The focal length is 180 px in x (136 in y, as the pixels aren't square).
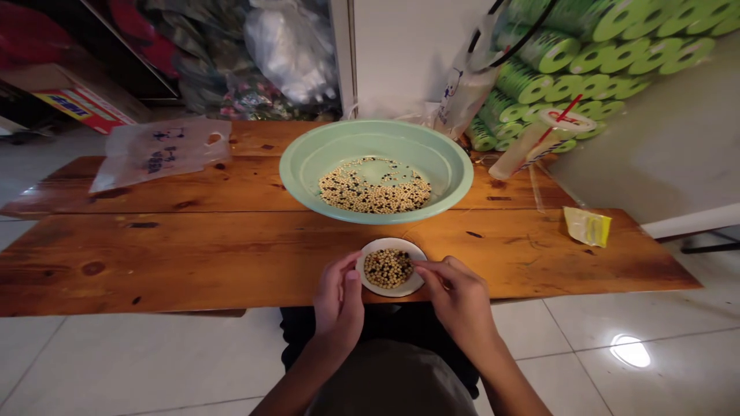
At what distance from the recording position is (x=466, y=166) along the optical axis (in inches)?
13.24

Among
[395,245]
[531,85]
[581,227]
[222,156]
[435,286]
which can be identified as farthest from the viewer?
[222,156]

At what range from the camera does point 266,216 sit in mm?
375

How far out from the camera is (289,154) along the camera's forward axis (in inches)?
13.05

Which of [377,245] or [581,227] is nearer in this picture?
[377,245]

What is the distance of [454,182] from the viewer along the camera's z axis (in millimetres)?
352

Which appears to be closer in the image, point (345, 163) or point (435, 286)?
point (435, 286)

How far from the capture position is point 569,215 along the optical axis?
0.40m

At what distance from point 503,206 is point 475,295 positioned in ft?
1.07

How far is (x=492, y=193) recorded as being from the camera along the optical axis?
0.43 metres

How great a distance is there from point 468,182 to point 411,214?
5.30 inches

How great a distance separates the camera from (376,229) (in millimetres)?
361

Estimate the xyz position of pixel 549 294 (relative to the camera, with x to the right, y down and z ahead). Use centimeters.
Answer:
(29.3, 18.8, 30.6)

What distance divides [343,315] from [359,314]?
0.02 m

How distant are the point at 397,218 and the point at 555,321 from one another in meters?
0.92

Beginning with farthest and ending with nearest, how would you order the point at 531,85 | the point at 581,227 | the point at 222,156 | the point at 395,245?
the point at 222,156 → the point at 581,227 → the point at 531,85 → the point at 395,245

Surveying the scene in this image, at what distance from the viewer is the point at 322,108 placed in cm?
92.9

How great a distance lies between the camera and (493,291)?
30.2 cm

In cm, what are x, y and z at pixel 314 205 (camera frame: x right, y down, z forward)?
(-9.1, -0.9, 27.1)

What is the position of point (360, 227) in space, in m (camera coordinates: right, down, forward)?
(-0.030, 0.044, 0.364)

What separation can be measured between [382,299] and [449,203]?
230mm

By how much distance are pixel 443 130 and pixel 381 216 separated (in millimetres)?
437

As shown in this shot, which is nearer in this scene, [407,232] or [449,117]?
[407,232]
